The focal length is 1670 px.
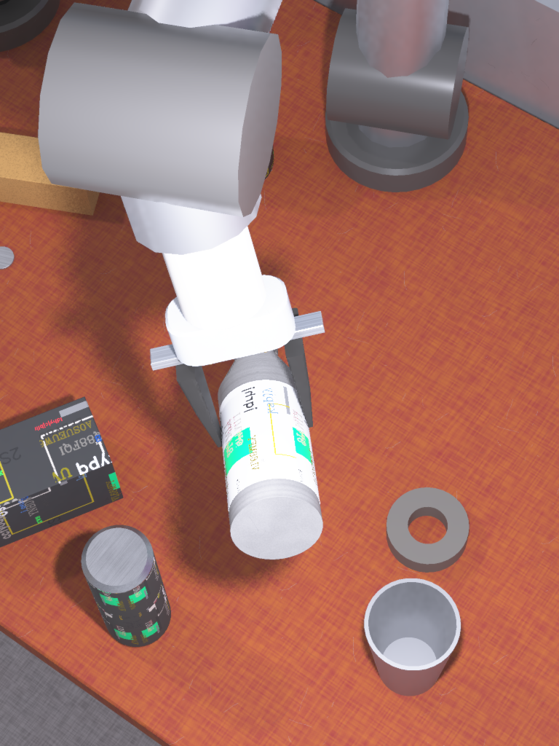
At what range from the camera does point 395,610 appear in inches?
49.85

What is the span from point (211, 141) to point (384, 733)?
601mm

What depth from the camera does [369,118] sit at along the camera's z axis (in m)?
1.437

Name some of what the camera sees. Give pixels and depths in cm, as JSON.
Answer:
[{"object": "can", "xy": [127, 585], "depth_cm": 120.5}]

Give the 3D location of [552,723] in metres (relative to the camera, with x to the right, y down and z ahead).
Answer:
(0.209, 0.269, 1.279)

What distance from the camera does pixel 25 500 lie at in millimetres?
1312

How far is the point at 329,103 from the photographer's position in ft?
4.700

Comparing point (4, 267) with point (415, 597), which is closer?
point (415, 597)

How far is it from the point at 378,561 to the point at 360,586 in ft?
0.085

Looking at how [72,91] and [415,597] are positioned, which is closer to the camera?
[72,91]

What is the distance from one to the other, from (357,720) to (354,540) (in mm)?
149

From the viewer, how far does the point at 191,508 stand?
137.4cm

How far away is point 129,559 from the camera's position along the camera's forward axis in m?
1.213

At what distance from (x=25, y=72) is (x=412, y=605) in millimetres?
659

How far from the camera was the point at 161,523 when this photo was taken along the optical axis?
136.9 cm

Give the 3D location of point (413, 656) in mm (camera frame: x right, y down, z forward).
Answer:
(105, 222, 1304)

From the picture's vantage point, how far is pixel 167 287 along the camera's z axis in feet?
4.828

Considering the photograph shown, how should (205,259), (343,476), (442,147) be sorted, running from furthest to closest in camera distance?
(442,147)
(343,476)
(205,259)
